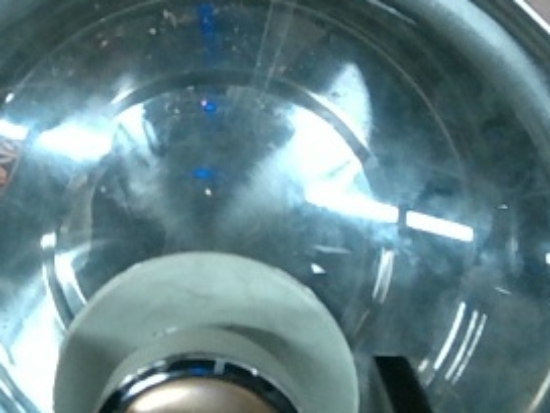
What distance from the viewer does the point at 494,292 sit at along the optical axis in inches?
8.48

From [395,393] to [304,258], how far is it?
7.6 cm

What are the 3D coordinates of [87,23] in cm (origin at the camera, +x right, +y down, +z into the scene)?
(-4.9, -4.8, 19.8)

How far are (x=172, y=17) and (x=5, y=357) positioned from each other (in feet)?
0.347

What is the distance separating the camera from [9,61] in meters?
0.197

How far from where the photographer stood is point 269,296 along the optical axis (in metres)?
0.164

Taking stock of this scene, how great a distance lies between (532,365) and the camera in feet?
0.703

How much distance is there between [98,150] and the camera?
0.211 m

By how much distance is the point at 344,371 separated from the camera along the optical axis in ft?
0.566

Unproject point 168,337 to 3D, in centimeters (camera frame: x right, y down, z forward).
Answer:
(-2.0, 2.4, 15.1)

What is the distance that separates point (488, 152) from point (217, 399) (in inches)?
3.96

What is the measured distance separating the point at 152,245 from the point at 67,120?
0.041 metres

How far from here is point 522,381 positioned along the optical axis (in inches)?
8.49

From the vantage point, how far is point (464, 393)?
0.222 meters

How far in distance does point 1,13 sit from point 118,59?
0.106 ft

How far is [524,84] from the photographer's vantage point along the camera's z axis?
0.630 ft

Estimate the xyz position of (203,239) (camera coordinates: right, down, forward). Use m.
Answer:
(-0.020, 0.008, 0.213)
